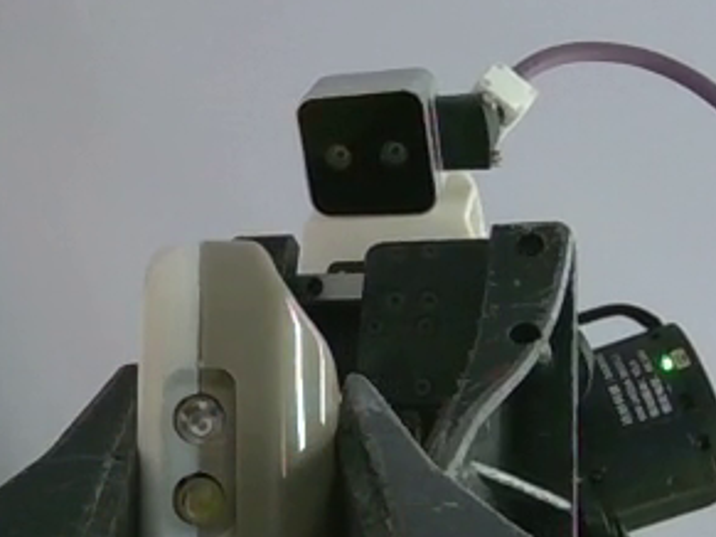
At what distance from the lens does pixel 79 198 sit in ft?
2.546

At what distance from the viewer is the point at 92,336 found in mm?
804

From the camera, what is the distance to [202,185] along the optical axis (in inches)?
30.79

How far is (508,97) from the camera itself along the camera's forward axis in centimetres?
33.9

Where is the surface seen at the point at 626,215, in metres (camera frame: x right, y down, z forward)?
(0.197, -0.040, 0.819)

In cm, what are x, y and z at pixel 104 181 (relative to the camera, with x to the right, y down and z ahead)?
(-18.9, -6.5, 77.5)

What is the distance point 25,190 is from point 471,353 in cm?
56.0

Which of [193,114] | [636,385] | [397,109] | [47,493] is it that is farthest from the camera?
[193,114]

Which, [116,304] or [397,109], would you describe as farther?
[116,304]

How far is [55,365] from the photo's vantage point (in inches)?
31.79

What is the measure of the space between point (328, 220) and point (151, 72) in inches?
17.72

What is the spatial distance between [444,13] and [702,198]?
239mm

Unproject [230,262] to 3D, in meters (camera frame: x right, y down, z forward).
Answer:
(-0.014, -0.001, 0.112)

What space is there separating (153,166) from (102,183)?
0.041m

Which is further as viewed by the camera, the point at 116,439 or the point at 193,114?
the point at 193,114

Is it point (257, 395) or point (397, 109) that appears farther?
point (397, 109)

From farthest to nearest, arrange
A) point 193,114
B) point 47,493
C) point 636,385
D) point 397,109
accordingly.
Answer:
1. point 193,114
2. point 636,385
3. point 397,109
4. point 47,493

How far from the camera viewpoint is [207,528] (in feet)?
0.342

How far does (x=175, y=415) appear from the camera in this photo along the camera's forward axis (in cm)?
10.7

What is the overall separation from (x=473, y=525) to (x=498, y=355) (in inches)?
6.93

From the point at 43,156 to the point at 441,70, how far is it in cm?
29.8

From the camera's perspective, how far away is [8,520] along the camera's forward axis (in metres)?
0.088

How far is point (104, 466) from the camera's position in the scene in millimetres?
102
